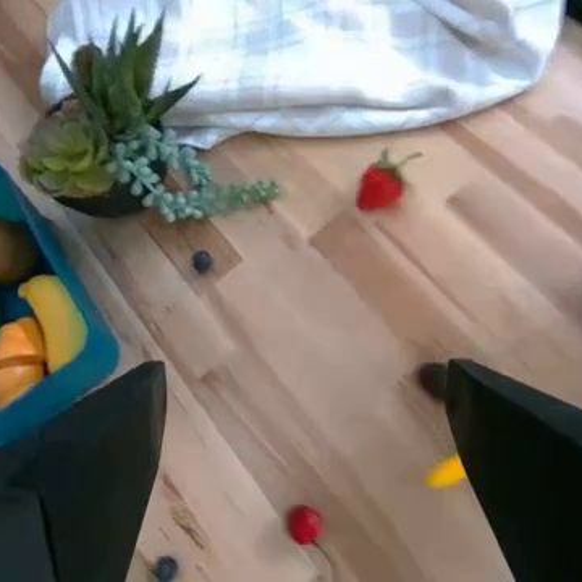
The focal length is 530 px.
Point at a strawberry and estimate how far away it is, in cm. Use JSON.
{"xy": [380, 188], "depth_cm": 36.7}
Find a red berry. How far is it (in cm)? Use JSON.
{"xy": [303, 522], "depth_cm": 31.4}
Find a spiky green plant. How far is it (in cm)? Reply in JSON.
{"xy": [115, 130], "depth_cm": 35.4}
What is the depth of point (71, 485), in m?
0.07
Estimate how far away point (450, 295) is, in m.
0.35
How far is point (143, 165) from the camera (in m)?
0.36
